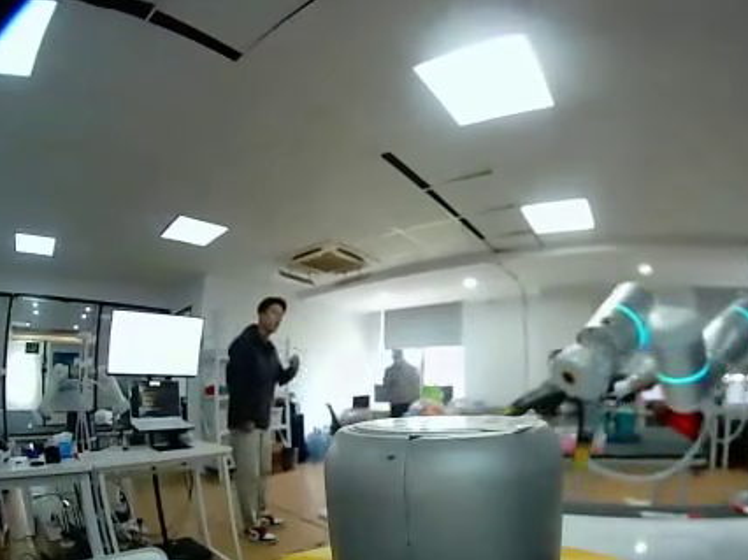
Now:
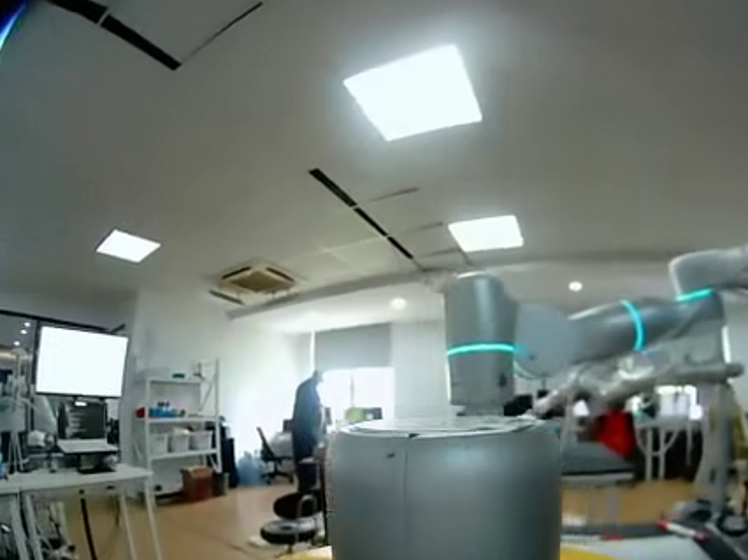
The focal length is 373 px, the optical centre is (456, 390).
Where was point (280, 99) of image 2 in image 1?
[349, 85]
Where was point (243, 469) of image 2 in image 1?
[312, 444]
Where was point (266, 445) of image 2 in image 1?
[335, 420]
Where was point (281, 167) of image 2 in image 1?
[351, 153]
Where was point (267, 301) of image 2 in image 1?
[338, 280]
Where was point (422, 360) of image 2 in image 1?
[494, 339]
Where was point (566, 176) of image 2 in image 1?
[637, 160]
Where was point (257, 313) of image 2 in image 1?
[327, 292]
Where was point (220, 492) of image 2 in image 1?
[289, 466]
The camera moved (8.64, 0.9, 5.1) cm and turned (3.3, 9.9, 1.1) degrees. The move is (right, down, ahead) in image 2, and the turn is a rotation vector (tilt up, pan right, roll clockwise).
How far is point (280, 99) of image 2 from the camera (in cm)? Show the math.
Same point in image 1: (349, 85)
Lens distortion: too large to triangulate
Depth ≈ 134.6 cm
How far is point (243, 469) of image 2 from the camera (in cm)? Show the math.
Same point in image 1: (312, 444)
Lens distortion: too large to triangulate
Depth ≈ 452.0 cm
